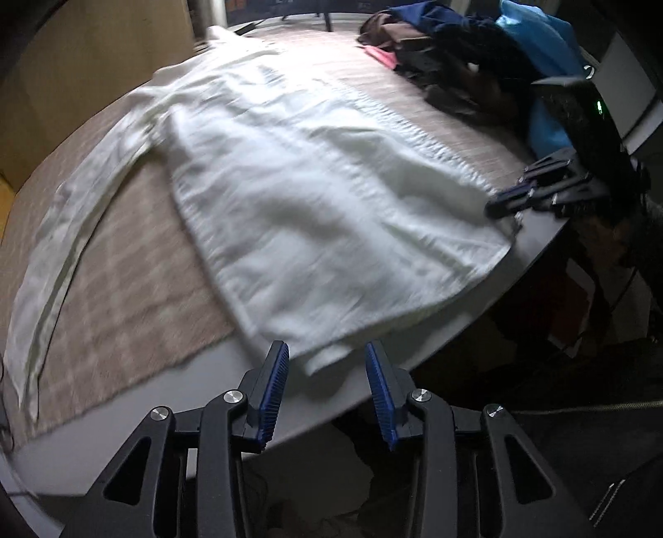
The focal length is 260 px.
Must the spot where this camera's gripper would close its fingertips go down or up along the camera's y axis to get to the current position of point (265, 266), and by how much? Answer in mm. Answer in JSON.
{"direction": "up", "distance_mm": 44}

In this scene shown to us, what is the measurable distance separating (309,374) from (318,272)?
0.201 feet

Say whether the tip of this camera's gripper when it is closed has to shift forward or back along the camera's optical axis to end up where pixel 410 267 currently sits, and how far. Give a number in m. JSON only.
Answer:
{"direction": "forward", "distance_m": 0.032}

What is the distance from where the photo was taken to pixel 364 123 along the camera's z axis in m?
0.23

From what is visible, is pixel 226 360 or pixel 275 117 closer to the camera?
pixel 226 360

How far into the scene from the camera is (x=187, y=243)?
173mm

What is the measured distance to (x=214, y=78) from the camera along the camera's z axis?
0.790 ft

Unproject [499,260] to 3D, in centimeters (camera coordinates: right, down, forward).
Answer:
(13.5, -1.6, 16.9)

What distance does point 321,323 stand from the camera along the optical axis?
0.14m

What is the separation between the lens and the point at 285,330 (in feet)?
0.47

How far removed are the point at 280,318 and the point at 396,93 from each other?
1.037 feet

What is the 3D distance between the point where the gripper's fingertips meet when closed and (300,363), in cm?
3.1

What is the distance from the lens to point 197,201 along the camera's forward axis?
0.18 m

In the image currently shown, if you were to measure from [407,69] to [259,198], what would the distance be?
1.046 ft

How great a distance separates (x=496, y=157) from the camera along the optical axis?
0.24m

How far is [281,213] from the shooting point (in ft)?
0.55

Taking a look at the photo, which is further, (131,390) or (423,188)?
(423,188)

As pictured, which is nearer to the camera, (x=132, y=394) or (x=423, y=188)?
(x=132, y=394)

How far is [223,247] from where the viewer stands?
0.533 ft

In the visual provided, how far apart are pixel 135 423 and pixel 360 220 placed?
22.3cm

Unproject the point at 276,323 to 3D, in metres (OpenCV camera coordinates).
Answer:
(-0.030, 0.025, 0.145)

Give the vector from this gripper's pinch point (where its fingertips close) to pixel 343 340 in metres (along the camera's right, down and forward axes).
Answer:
(0.009, 0.000, 0.014)

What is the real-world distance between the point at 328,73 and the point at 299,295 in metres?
0.33

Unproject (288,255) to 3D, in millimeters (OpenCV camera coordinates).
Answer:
(-25, -16, 159)

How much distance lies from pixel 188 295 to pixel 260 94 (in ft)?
0.80
